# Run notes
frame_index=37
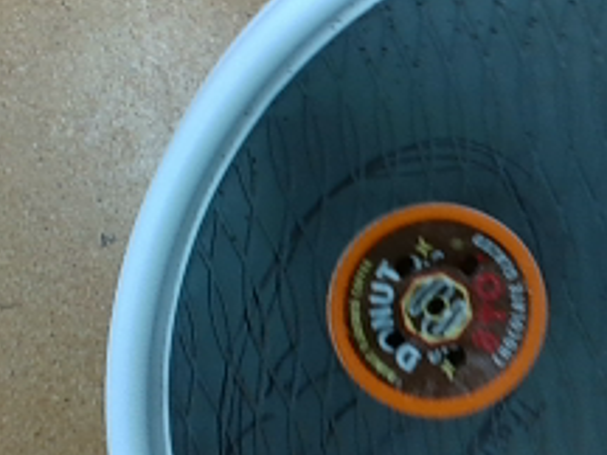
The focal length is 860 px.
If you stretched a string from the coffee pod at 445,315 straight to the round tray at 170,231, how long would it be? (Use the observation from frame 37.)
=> 8.1 cm.
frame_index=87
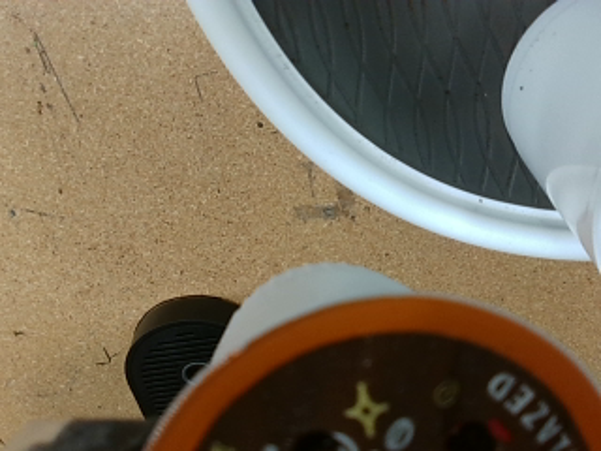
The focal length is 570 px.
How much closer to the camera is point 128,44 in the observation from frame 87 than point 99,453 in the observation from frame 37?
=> 9.1 cm.
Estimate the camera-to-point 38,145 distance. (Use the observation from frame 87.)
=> 39.2 cm.
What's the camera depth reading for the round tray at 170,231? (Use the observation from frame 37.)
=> 23.7 cm.
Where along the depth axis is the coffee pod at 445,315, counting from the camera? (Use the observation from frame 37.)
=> 20.2 cm.
